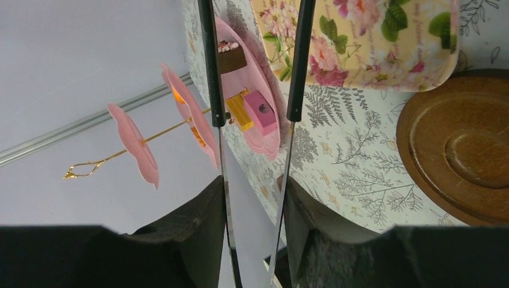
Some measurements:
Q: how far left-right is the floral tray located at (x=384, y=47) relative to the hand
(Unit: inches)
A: 4 in right
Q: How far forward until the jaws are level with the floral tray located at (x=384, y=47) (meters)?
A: About 0.09 m
